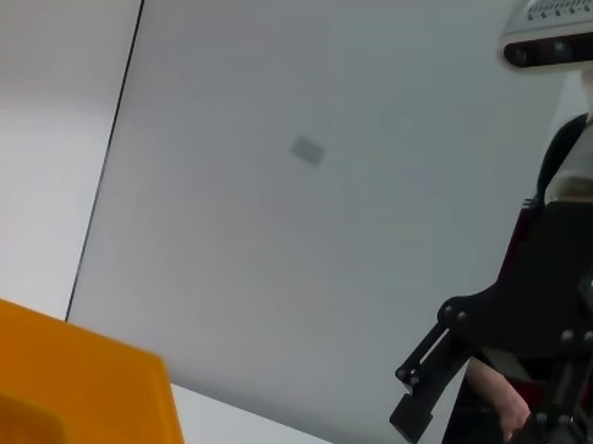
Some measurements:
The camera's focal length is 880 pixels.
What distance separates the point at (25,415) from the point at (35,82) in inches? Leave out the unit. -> 14.6
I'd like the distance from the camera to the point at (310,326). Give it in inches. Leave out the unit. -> 34.5
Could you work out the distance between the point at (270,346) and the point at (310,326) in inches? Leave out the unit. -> 1.9
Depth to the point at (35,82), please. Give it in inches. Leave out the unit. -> 28.4
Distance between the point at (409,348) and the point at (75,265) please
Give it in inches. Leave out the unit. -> 13.8
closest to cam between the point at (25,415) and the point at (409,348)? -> point at (25,415)
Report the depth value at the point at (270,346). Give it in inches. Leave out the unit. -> 34.9
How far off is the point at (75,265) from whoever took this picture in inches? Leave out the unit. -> 35.6
